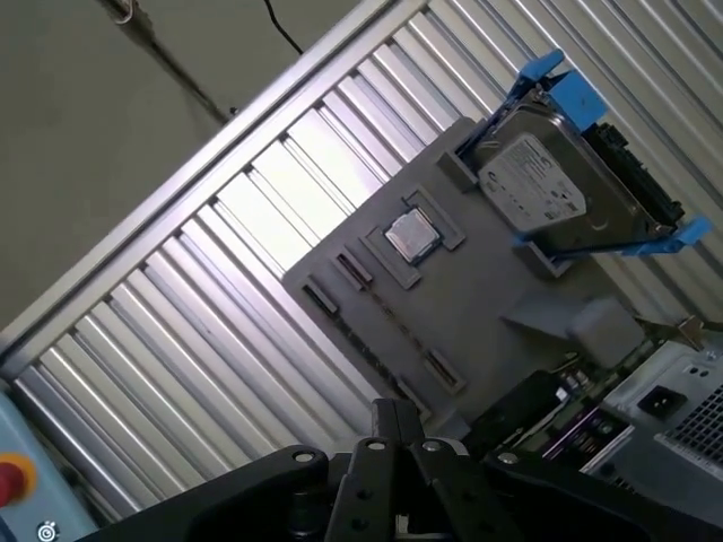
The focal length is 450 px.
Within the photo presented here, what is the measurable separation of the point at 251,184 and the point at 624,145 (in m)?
0.267

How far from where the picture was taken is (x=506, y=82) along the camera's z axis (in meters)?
0.369

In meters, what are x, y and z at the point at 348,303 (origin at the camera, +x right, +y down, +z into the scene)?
(-0.011, 0.022, 0.362)

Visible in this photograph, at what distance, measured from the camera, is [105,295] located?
1.213ft

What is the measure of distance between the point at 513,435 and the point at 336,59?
0.319 m

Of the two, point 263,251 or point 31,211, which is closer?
point 263,251

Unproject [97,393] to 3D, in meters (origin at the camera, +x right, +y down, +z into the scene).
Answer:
(-0.220, 0.098, 0.369)

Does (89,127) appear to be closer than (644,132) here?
No

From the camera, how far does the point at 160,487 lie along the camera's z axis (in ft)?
1.210

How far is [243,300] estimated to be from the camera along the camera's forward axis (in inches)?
14.54

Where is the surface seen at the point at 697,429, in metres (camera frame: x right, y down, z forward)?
(0.227, 0.104, 0.298)

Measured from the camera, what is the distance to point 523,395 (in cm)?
32.1

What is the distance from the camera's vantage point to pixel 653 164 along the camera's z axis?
0.372 m

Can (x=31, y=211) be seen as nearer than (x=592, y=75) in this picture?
No

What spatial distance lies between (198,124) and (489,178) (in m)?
0.840

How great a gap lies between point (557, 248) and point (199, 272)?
280mm

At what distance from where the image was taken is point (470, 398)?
36.5 centimetres

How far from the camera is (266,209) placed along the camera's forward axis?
0.368 m

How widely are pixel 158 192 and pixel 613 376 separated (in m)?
0.412

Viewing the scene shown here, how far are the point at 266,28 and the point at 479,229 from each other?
0.831 meters

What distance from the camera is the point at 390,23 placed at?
36.8 cm
